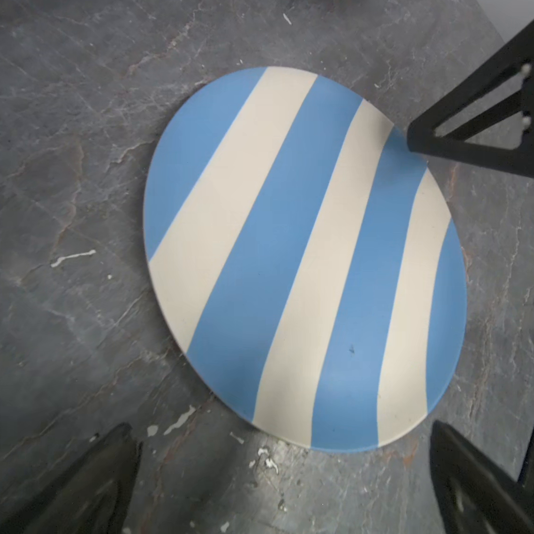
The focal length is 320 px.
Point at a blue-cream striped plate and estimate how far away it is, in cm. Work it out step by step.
Pixel: (304, 257)
Endpoints: (224, 76), (385, 443)
Apparent span = sqrt((385 - 224)^2 + (443 - 76)^2) = 401 px
True span ≈ 19.7 cm
Depth = focal length * true span / apparent span = 320 * 19.7 / 401 = 15.7 cm
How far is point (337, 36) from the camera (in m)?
0.245
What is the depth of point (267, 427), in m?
0.132
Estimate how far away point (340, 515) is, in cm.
14.3
